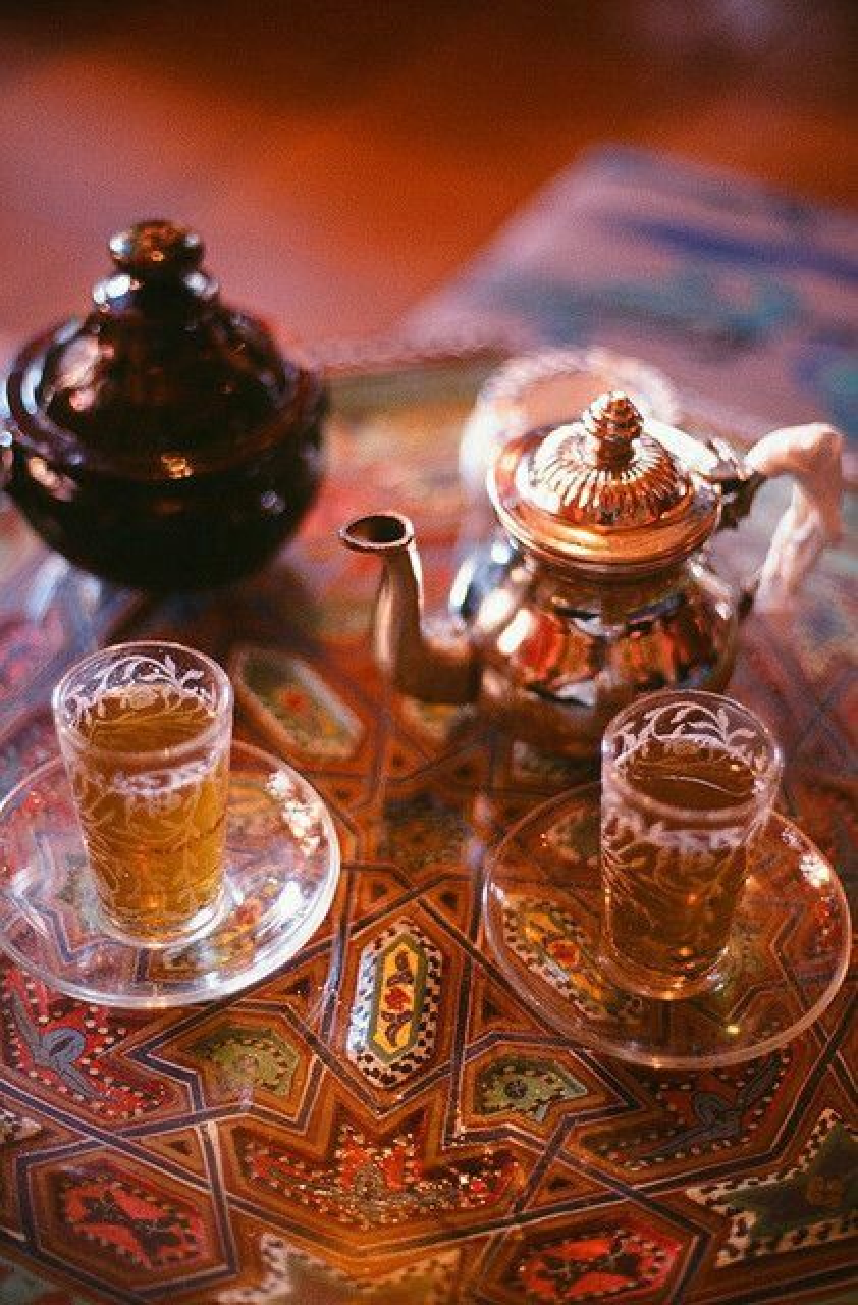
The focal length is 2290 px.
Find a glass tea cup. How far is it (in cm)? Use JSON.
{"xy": [679, 834], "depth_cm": 68.3}
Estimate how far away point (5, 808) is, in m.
0.780
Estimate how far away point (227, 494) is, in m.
0.816
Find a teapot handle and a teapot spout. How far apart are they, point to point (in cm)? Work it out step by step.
Teapot handle: pixel (799, 512), depth ≈ 79.6 cm
Teapot spout: pixel (406, 616), depth ≈ 77.3 cm
Gap across the image ≈ 14.1 cm
Depth gap = 79.6 - 77.3 = 2.3 cm
Distance = √(gap across the image² + depth gap²) = √(14.1² + 2.3²) = 14.3 cm
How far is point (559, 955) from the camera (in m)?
0.740
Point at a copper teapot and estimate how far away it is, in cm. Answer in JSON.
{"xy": [594, 571], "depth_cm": 73.9}
